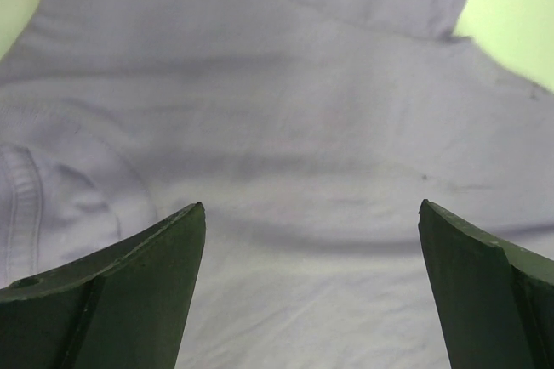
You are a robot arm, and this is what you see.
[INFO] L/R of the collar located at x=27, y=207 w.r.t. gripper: left
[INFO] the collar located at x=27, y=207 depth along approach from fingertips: 2.3 centimeters
